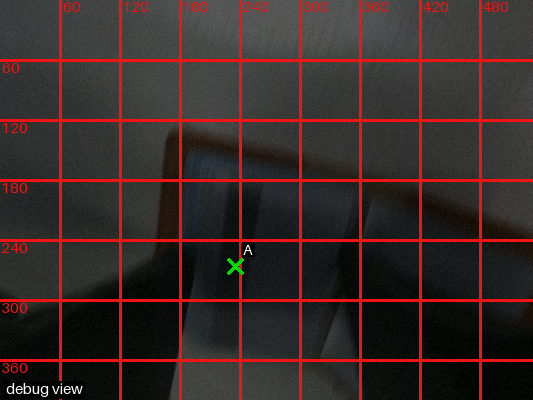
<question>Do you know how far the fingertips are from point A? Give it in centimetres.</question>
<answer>1.6 centimetres.</answer>
